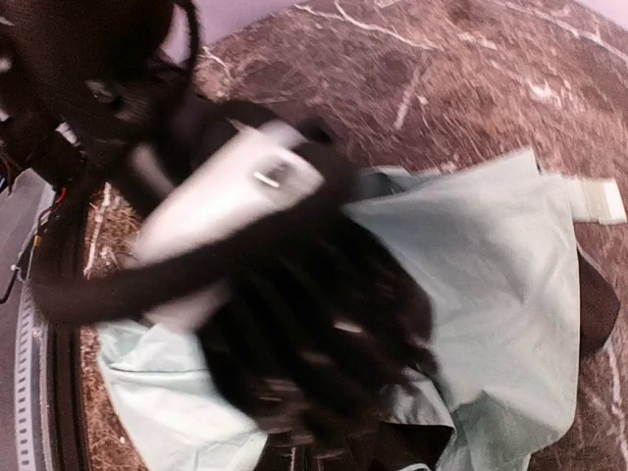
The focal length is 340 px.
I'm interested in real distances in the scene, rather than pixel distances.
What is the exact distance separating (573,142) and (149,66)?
0.904 feet

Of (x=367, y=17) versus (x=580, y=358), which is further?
(x=367, y=17)

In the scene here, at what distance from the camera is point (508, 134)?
215 millimetres

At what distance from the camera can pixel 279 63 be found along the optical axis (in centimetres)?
35.9

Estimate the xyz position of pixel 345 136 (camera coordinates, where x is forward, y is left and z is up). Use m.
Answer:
(0.261, -0.033, 0.080)

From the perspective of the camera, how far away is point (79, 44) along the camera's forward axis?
0.069 meters

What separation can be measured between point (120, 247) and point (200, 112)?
0.222m

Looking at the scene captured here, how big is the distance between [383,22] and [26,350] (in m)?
0.556

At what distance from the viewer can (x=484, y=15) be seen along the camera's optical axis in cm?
30.7

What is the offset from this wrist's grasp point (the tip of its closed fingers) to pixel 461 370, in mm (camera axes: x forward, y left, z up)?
(36, -69, -7)

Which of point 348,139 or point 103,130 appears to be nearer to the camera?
point 103,130

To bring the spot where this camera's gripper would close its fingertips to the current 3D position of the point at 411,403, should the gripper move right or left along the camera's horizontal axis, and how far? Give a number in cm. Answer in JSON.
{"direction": "right", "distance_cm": 4.2}

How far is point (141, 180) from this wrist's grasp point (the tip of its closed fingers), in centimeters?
9.3

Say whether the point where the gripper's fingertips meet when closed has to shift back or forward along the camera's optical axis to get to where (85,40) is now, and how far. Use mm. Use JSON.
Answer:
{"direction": "back", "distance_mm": 24}

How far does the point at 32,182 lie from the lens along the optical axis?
459mm

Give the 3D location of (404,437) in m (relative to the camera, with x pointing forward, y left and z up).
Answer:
(0.112, -0.039, -0.079)

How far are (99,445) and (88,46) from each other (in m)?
0.259

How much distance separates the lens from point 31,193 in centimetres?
43.3

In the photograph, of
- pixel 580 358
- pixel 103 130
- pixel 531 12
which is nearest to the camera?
pixel 103 130

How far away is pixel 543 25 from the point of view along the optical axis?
0.893 ft

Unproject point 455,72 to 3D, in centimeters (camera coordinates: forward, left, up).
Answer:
(26.6, -14.0, 15.2)

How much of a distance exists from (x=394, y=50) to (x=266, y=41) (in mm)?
191

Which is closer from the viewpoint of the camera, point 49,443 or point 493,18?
point 49,443

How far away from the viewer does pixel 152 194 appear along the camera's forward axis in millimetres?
109

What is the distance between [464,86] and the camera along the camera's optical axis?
0.253 meters

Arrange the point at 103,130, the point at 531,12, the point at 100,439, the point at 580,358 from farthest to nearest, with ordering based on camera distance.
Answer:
the point at 531,12 → the point at 100,439 → the point at 580,358 → the point at 103,130
